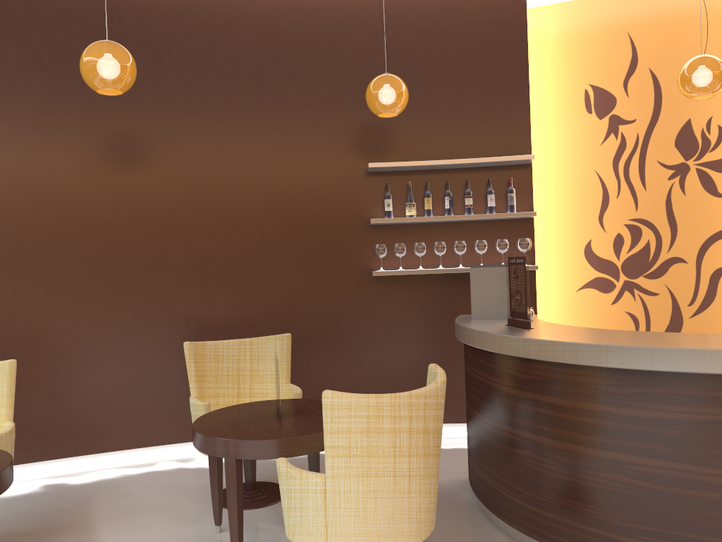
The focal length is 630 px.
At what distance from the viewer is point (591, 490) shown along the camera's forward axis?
2830 millimetres

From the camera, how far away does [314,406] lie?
359 cm

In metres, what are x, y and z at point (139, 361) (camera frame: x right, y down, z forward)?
(-1.73, 0.71, 4.90)

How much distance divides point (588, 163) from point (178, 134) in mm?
3601

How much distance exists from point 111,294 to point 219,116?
1651 mm

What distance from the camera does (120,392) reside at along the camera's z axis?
191 inches

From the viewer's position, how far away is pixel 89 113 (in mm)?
4773

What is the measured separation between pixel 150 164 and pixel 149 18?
44.9 inches

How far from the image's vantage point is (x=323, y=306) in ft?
17.2

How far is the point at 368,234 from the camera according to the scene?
525 cm

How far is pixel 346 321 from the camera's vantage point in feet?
17.2

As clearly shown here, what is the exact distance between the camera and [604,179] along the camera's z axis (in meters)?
5.66

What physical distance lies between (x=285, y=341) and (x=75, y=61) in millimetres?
2677

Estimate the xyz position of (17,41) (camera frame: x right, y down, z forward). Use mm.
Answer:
(-2521, -1681, 4595)

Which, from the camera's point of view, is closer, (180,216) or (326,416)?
(326,416)

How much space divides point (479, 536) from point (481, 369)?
2.91 ft

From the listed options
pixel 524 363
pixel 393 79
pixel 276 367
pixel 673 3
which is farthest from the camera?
pixel 673 3

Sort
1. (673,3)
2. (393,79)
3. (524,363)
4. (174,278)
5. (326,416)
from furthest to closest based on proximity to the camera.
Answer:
(673,3) → (174,278) → (393,79) → (524,363) → (326,416)

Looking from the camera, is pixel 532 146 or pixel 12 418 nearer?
pixel 12 418

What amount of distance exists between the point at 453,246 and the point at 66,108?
317cm

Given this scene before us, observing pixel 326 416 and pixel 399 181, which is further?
pixel 399 181

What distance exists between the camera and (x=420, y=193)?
525cm

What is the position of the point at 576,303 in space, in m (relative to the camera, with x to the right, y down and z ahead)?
(1.99, 0.30, 5.78)
